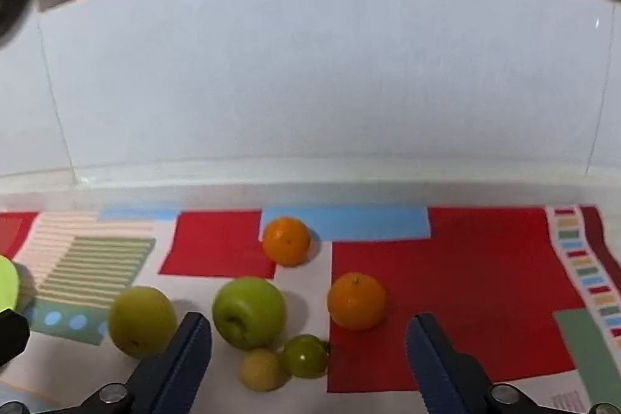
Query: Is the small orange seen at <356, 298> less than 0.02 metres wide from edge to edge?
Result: Nope
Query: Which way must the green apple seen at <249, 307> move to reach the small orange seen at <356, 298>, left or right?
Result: Right
